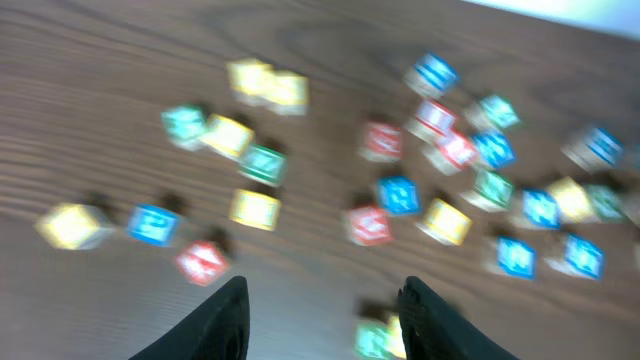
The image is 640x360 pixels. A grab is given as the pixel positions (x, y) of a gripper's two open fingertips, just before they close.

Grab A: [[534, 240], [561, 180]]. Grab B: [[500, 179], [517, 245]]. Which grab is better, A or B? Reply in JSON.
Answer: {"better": "A", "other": "slips"}

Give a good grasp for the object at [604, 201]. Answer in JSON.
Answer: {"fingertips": [[549, 176], [561, 229]]}

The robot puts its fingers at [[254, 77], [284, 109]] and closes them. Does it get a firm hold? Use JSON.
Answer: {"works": false, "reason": "too_narrow"}

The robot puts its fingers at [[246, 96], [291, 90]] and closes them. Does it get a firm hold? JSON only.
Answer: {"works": false, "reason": "finger_hits_object"}

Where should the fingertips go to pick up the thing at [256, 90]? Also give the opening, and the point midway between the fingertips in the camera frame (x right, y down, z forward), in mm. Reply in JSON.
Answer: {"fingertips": [[265, 118], [280, 71]], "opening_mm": 56, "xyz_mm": [-52, -92, 346]}

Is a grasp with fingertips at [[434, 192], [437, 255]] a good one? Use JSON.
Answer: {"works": true}

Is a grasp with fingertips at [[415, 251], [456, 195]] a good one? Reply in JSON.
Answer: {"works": true}

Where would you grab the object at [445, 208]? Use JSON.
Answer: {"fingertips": [[414, 242], [461, 205]]}

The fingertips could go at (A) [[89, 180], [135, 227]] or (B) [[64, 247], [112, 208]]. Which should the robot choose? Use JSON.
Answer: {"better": "B", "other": "slips"}

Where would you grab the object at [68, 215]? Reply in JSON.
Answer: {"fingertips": [[61, 207], [111, 252]]}

